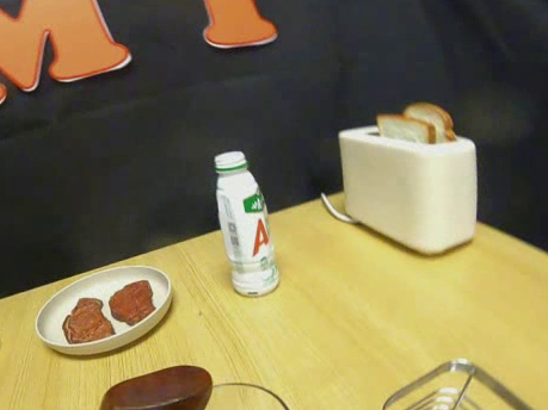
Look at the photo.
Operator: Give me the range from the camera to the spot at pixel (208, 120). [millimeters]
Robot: It's roughly 688 millimeters from the lens.
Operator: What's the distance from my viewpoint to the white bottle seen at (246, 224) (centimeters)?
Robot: About 42.8 centimeters from the camera.
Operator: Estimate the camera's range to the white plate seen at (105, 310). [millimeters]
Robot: Maybe 463 millimeters.
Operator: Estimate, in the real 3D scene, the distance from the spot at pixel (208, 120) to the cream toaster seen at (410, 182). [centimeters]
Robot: roughly 38.9 centimeters
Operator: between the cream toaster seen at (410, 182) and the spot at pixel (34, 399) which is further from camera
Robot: Looks like the cream toaster seen at (410, 182).
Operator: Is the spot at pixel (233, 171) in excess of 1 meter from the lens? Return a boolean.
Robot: False
